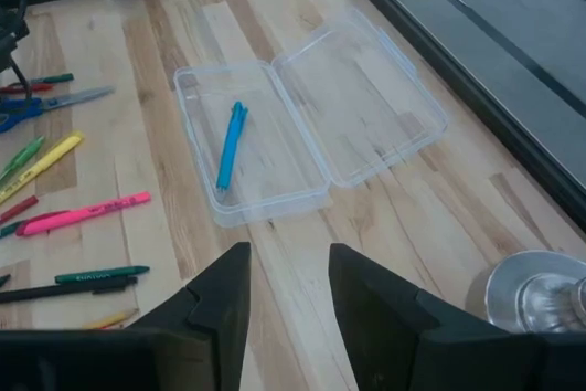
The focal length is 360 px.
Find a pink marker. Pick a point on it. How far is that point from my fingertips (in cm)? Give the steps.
Where the fingertips would meet: pixel (292, 257), depth: about 10.9 cm
Pink marker: pixel (49, 221), depth: about 37.0 cm
Ahead = object depth - fingertip depth = 37.0 - 10.9 = 26.1 cm
Right of the fingertips: about -22.7 cm
Down from the fingertips: about 0.8 cm
Total distance = sqrt(ahead^2 + right^2 + down^2) = sqrt(26.1^2 + (-22.7)^2 + 0.8^2) = 34.6 cm
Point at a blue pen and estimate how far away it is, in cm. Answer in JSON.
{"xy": [240, 109], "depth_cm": 44.6}
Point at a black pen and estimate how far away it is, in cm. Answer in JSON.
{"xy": [107, 285], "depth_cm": 33.6}
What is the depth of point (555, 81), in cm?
166.4
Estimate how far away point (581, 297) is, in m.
0.26
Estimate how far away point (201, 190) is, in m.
0.40
